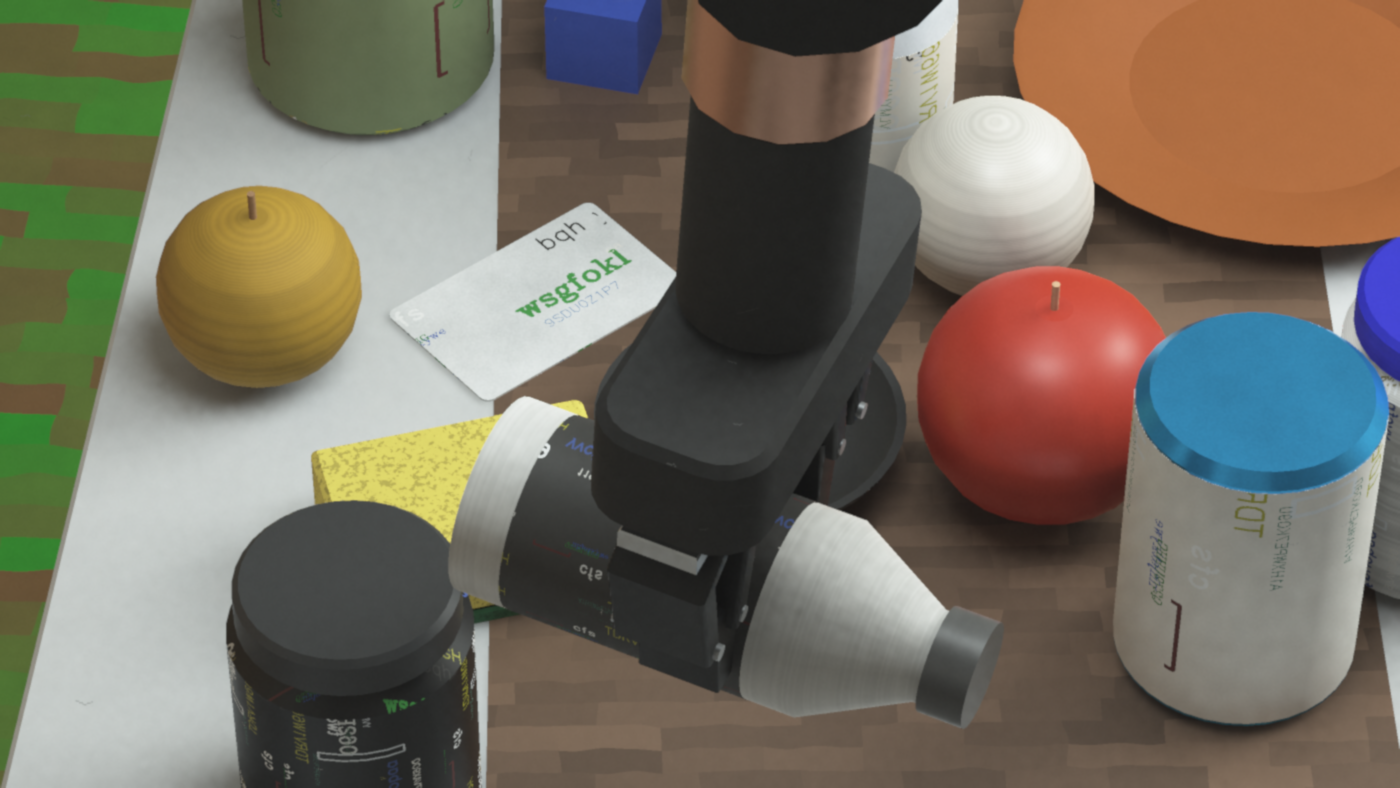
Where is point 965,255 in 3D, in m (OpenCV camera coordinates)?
(0.086, -0.045, 1.533)

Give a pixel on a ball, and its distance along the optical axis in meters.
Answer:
(996, 191), 1.524 meters

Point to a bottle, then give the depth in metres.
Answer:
(801, 600), 1.244 metres

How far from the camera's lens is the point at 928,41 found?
1546mm

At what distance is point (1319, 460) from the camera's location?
4.483ft

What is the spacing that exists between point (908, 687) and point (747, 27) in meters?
0.240

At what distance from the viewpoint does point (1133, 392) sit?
57.25 inches

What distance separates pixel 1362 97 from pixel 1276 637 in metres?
0.294

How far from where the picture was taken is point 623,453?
1.165m

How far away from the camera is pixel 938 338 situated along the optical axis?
1475 millimetres

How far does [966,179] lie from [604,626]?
31.1 centimetres

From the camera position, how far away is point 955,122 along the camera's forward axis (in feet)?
5.047

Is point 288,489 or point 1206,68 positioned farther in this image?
point 1206,68

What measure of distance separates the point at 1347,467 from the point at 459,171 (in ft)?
1.239

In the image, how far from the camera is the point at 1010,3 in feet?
5.508

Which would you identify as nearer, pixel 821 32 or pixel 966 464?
pixel 821 32

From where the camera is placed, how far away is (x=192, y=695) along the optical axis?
4.755 feet

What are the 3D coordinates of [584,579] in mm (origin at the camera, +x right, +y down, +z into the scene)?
(-31, 49, 1261)

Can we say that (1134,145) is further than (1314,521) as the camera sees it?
Yes
